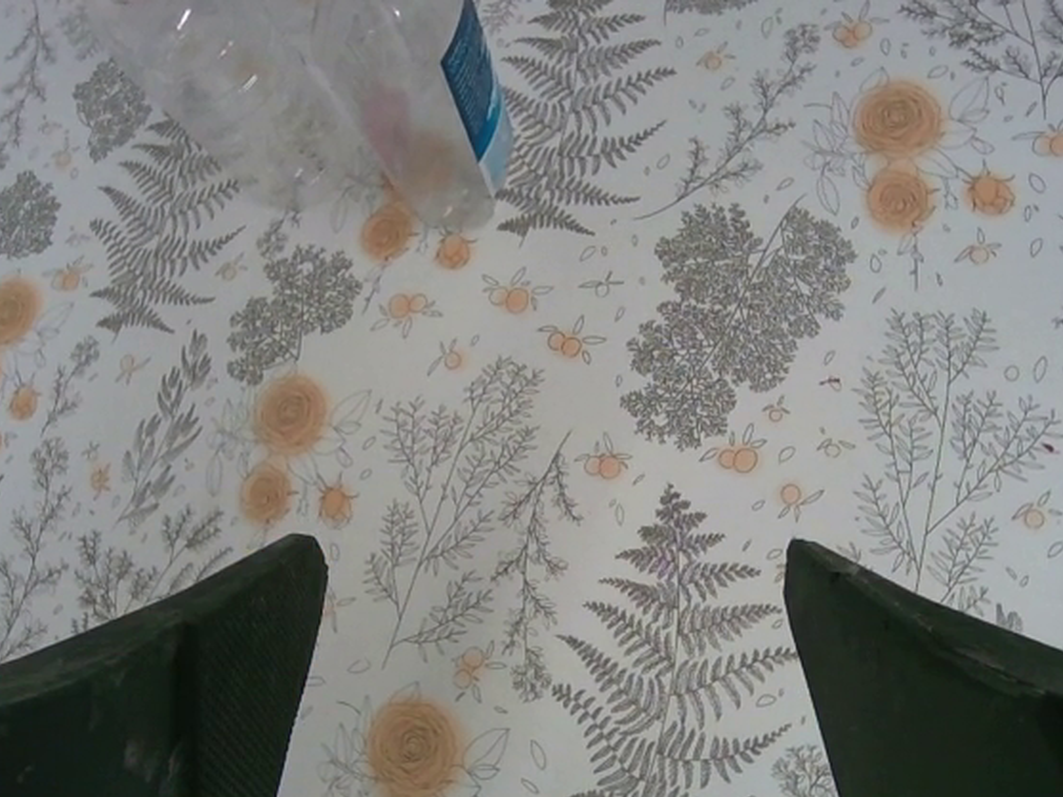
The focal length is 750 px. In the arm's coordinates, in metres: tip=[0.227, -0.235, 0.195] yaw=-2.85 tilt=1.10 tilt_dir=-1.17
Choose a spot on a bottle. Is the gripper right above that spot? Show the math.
Bottle: at (409, 71)
Where the gripper would land: (639, 592)
Offset right in the image ≈ -0.077 m
Offset up in the image ≈ 0.197 m
Image right, in the arm's axes = (cos(yaw), sin(yaw)) = (cos(-2.85), sin(-2.85)) = (-0.958, -0.287)
Image up, in the arm's axes = (-sin(yaw), cos(yaw)) = (0.287, -0.958)
Move = offset right * image right + offset up * image up = -0.077 * (-0.958, -0.287) + 0.197 * (0.287, -0.958) = (0.130, -0.167) m
Target = tip + move = (0.227, -0.235) + (0.130, -0.167) = (0.357, -0.402) m
Length of the move = sqrt(0.130^2 + (-0.167)^2) = 0.212 m
Lined up (within 0.02 m)? 0.212 >= 0.02, so no
